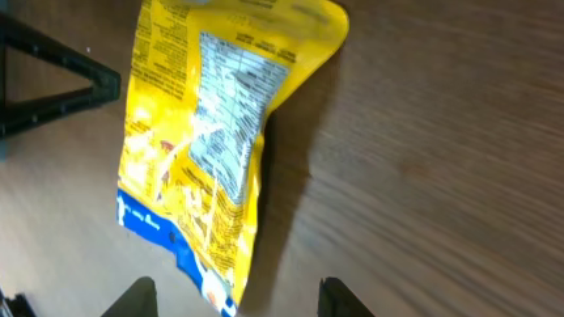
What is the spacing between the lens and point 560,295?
13.8 centimetres

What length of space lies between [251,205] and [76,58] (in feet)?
0.393

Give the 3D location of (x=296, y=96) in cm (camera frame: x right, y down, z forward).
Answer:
(0.6, -2.8, 19.1)

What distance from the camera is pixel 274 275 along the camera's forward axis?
21.4cm

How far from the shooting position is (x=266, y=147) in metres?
0.207

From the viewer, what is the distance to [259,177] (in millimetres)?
194

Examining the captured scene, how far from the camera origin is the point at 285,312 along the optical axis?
0.212 m

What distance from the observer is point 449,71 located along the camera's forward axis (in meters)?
0.150

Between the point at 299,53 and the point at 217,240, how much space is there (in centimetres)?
10.2

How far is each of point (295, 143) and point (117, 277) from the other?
21.3 cm

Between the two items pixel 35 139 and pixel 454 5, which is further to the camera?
pixel 35 139

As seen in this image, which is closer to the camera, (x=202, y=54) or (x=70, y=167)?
(x=202, y=54)

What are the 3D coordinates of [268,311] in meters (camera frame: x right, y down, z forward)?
(-0.007, 0.078, 0.220)

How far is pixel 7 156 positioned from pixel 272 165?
16.81 inches

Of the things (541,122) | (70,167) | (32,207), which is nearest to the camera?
(541,122)

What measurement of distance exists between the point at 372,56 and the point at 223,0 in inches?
3.05

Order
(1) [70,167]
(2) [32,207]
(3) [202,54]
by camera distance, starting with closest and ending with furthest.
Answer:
(3) [202,54], (1) [70,167], (2) [32,207]

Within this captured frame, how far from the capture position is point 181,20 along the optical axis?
0.199 meters

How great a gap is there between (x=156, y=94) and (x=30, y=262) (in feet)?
1.192

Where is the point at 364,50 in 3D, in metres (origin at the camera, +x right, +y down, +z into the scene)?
(0.031, -0.042, 0.168)

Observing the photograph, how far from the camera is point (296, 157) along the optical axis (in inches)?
7.71

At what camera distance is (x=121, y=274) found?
32.2cm

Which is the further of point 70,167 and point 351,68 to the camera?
point 70,167
